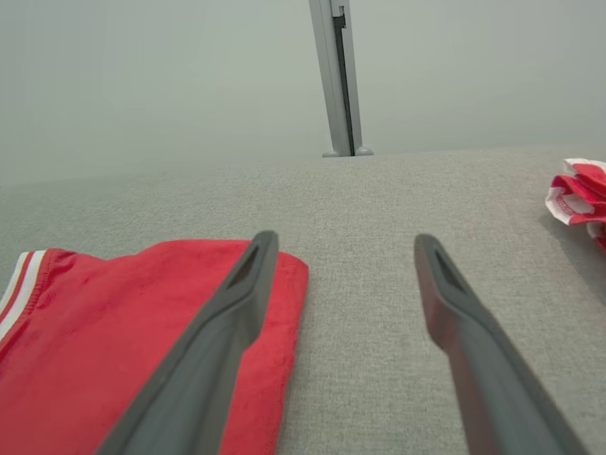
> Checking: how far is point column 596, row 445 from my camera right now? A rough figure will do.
Looks like 14 centimeters.
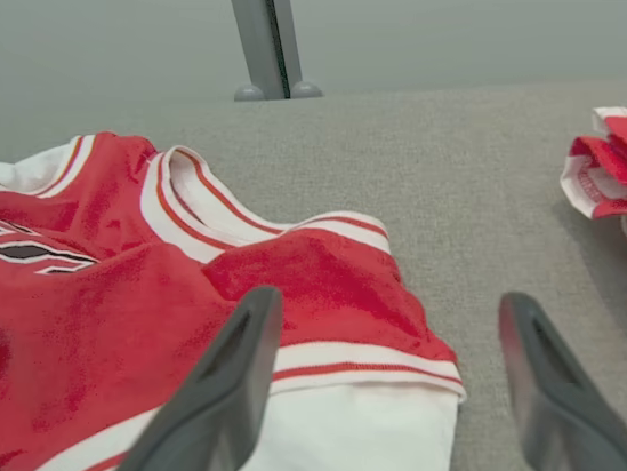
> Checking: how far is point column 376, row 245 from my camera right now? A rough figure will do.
Looks like 23 centimeters.
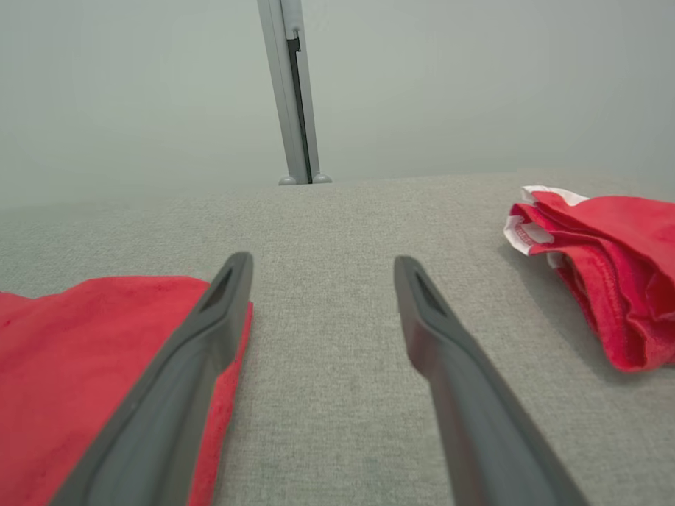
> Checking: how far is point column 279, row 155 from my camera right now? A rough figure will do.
Looks like 69 centimeters.
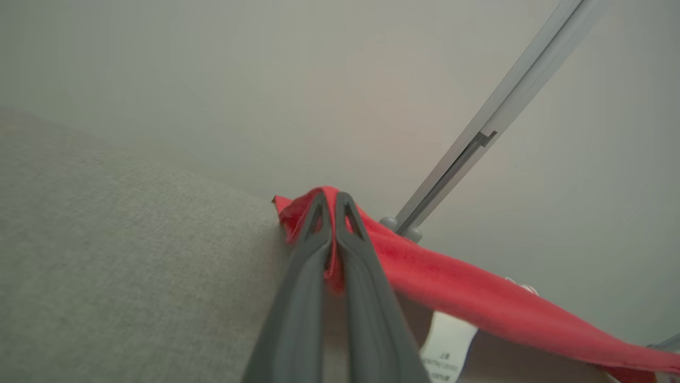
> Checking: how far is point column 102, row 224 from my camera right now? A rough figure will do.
Looks like 17 centimeters.
